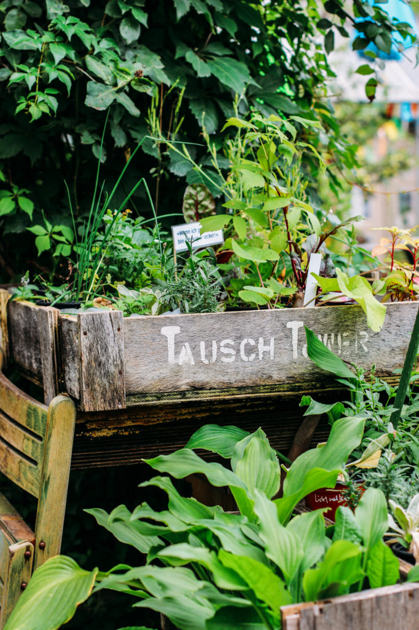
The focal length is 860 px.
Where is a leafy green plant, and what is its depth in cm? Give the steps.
Position in the image: (191, 285)
Opposite edges: (160, 296), (219, 276)
Size in the image = √((219 - 160)² + (296 - 276)²) = 62 px
True size ≈ 13.2 cm
Distance from the camera = focal length · true size / size in the image = 860 · 13.2 / 62 = 183.1 cm
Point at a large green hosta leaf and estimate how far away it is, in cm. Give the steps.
Position in the image: (320, 464)
Opposite edges: (279, 515), (362, 418)
Size in the image = √((362 - 279)² + (515 - 418)²) = 128 px
True size ≈ 23.0 cm
Distance from the camera = focal length · true size / size in the image = 860 · 23.0 / 128 = 154.5 cm
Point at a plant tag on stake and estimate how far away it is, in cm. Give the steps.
Position in the image: (311, 280)
Opposite edges: (309, 306), (316, 254)
Size in the image = √((316 - 309)² + (306 - 254)²) = 52 px
True size ≈ 11.3 cm
Distance from the camera = focal length · true size / size in the image = 860 · 11.3 / 52 = 186.9 cm
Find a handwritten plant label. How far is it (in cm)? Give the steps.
Position in the image: (194, 236)
Opposite edges: (173, 236), (223, 237)
Size in the image = √((223 - 173)² + (237 - 236)²) = 50 px
True size ≈ 12.0 cm
Distance from the camera = focal length · true size / size in the image = 860 · 12.0 / 50 = 206.4 cm
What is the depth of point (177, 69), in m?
2.41
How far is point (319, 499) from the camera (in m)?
1.74
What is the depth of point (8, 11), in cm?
223.4
